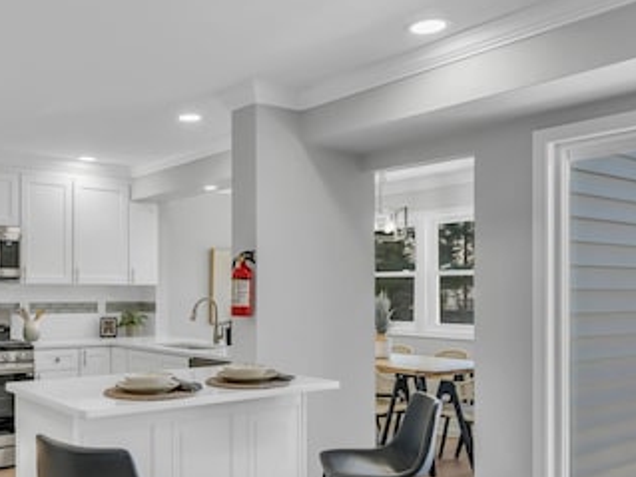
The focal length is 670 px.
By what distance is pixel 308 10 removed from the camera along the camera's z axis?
113 inches

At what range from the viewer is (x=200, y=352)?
4.85m

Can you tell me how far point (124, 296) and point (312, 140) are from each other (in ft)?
10.4

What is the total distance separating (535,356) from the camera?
11.1ft

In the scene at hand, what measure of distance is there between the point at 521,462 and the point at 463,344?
2.89 m

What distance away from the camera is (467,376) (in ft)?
19.7

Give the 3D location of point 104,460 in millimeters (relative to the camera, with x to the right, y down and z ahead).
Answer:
(-631, 659, 1891)

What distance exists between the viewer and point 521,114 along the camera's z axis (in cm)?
346

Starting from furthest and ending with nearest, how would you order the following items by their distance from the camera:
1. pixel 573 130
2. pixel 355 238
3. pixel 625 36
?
pixel 355 238 > pixel 573 130 > pixel 625 36

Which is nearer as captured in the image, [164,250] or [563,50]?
[563,50]

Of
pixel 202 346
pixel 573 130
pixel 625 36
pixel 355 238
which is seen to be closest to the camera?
pixel 625 36

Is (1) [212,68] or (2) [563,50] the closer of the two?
(2) [563,50]

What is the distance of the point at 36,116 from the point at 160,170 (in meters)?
1.64

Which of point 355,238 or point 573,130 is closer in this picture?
point 573,130

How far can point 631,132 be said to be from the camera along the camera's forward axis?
127 inches

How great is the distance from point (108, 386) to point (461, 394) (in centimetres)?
398

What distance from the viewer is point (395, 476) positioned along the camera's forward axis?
2.69 metres

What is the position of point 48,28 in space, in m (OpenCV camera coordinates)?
(-1.18, -0.93, 2.88)

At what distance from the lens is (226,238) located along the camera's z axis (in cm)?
698

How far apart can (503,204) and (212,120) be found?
1.96 metres

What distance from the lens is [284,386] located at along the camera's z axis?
9.76 ft

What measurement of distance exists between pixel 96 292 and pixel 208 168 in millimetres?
1797

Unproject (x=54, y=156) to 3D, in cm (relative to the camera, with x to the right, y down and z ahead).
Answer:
(-221, -70, 545)
